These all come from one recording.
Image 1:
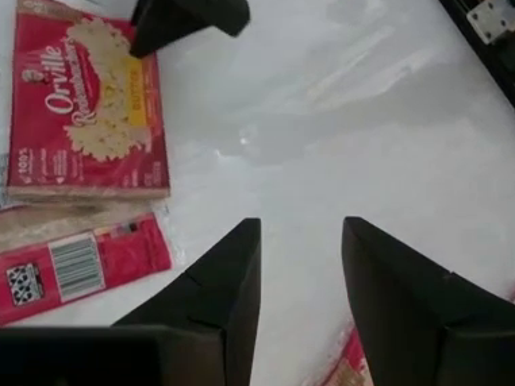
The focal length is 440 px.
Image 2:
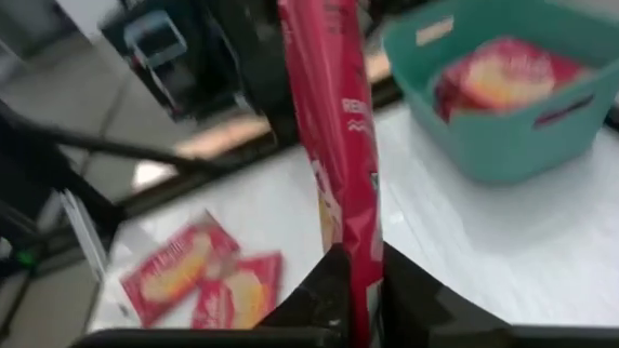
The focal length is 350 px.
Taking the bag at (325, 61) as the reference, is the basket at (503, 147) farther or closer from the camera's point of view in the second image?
Farther

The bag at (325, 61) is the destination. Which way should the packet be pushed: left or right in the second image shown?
Right

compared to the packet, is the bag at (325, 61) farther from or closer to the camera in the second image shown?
Closer

